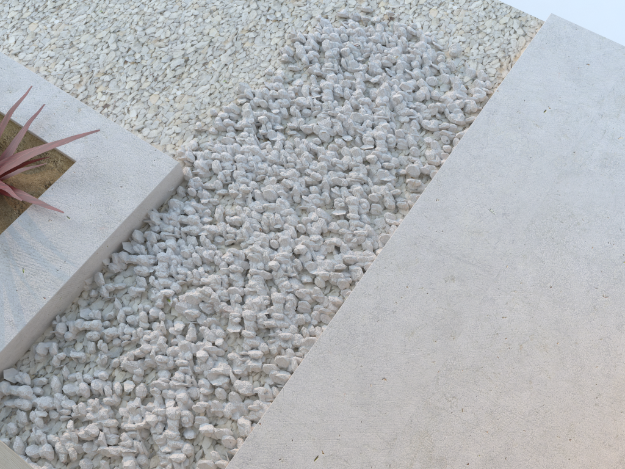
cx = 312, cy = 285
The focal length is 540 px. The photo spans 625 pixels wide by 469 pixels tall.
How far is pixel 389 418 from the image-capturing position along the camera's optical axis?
69.5 inches

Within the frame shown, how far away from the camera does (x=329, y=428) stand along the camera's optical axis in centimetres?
175

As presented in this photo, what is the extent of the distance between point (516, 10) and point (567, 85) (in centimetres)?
52

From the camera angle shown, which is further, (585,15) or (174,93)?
(585,15)

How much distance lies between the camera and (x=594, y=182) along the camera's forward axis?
2.11m

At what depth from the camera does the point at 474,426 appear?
1.76m

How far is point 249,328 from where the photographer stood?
1.90 metres

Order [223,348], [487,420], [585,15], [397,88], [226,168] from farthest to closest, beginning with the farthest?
[585,15] > [397,88] > [226,168] > [223,348] > [487,420]

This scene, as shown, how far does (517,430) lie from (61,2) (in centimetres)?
272

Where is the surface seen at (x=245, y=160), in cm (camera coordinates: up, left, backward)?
(50, 27, -217)

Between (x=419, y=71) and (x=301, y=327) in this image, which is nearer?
(x=301, y=327)

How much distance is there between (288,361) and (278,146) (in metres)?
0.90

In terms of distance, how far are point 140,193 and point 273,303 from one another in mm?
657

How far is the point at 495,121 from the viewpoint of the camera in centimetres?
223

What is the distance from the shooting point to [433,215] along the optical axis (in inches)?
81.0

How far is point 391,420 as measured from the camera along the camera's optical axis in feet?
5.78

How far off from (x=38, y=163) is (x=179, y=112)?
1.98 feet

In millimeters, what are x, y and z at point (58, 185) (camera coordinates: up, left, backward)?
(376, 959, -2037)

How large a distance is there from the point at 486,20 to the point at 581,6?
1.40m

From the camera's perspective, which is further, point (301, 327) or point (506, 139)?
point (506, 139)

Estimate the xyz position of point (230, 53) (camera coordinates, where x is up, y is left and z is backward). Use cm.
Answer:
(105, 37, -244)

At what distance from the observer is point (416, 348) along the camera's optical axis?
1855 mm

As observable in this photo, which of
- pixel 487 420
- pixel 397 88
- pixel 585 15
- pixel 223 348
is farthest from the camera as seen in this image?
pixel 585 15
